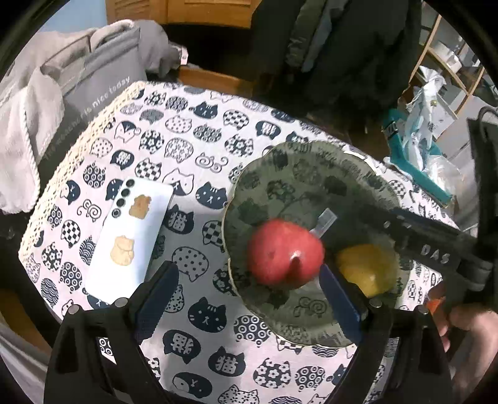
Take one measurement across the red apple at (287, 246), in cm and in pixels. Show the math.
Real span ≈ 5.8 cm
Opposite edges: (276, 285), (294, 223)
Span in the image = sqrt((294 - 276)^2 + (285 - 223)^2) = 65 px
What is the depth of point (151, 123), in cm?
24.8
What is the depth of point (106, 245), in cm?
17.3
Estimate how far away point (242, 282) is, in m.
0.166
